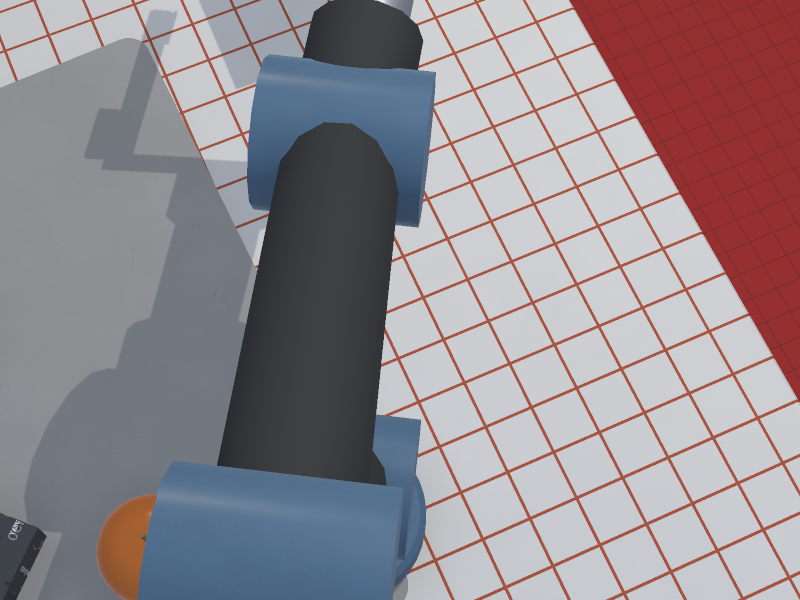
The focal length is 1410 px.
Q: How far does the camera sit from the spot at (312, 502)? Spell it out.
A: fifty-two centimetres
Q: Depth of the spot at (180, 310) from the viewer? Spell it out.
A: ninety-eight centimetres
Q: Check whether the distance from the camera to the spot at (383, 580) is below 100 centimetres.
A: yes
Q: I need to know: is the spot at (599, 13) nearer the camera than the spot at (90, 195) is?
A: no
